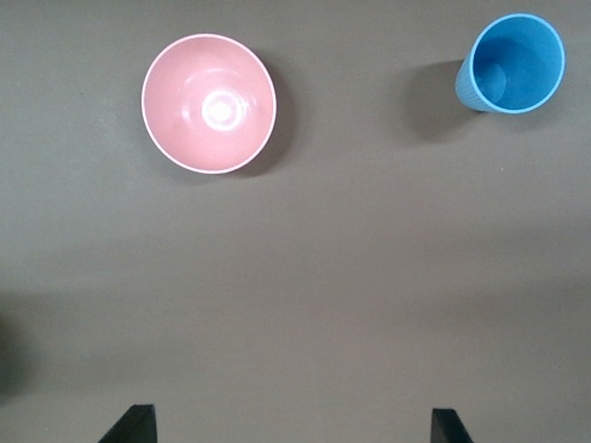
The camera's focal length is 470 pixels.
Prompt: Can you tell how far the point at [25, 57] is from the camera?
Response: It's about 550 millimeters away.

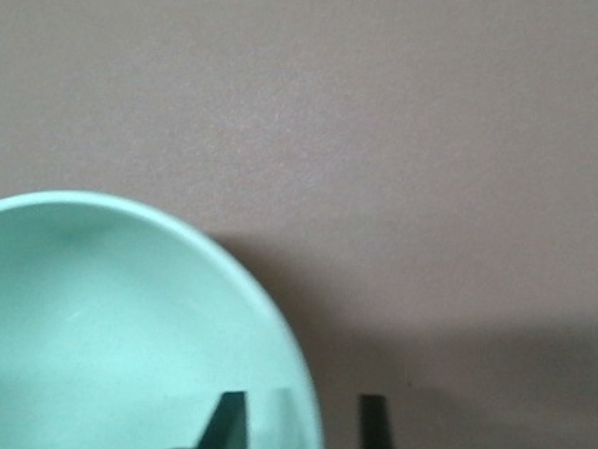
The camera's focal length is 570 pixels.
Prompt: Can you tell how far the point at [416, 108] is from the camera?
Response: It's about 195 millimeters away.

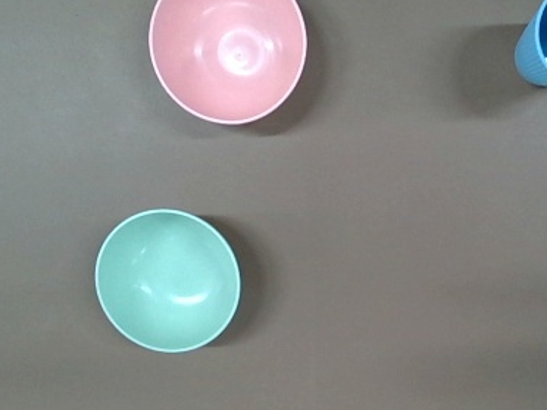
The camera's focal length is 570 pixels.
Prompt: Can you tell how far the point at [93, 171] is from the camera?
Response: It's about 595 millimeters away.

